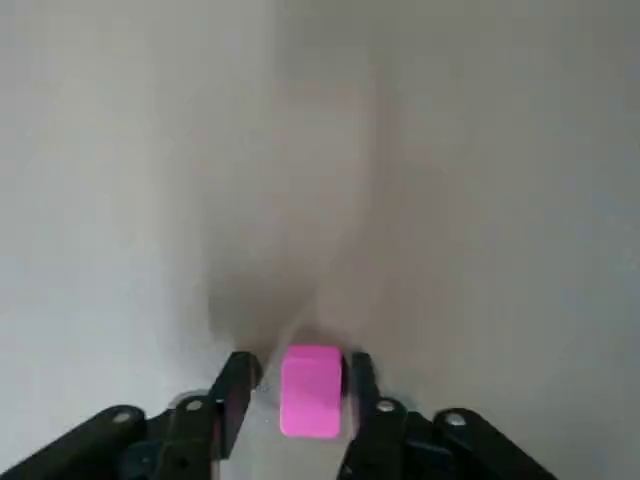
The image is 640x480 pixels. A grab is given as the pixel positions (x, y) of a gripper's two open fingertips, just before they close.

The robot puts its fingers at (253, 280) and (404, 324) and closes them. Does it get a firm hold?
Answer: No

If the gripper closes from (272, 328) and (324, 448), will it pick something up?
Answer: Yes

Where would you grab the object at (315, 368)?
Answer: [[257, 382], [368, 387]]

